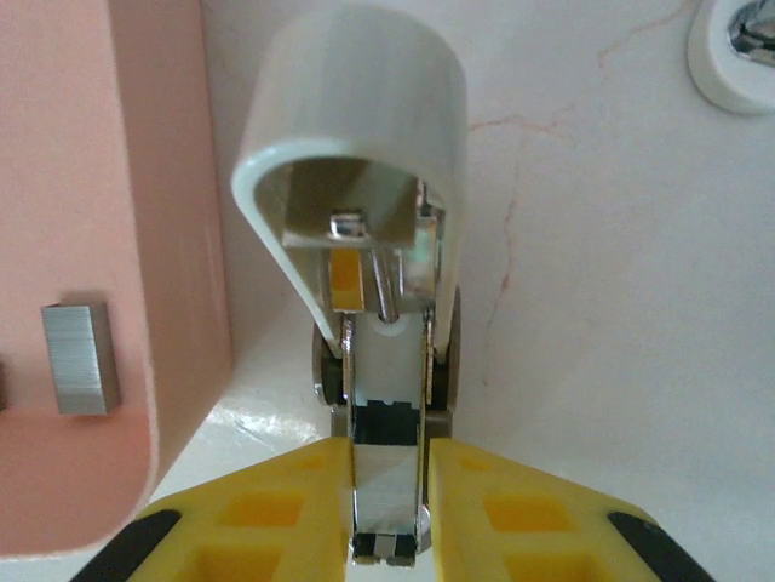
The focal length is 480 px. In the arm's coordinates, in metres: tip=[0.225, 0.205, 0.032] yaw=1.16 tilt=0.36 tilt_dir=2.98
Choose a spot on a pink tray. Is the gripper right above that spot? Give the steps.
Pink tray: at (73, 182)
Going straight down, the gripper lands at: (391, 461)
Gap right in the image ≈ -0.078 m
Gap up in the image ≈ 0.056 m
Image right, in the arm's axes = (cos(yaw), sin(yaw)) = (cos(1.16), sin(1.16)) = (0.399, 0.917)
Image up, in the arm's axes = (-sin(yaw), cos(yaw)) = (-0.917, 0.399)
Move = gap right × image right + gap up × image up = -0.078 × (0.399, 0.917) + 0.056 × (-0.917, 0.399) = (-0.082, -0.049) m
New position = tip + move = (0.225, 0.205) + (-0.082, -0.049) = (0.143, 0.156) m
Distance to move = √((-0.082)² + (-0.049)²) = 0.096 m
Lined up (within 0.02 m)? 0.096 ≥ 0.02, so no
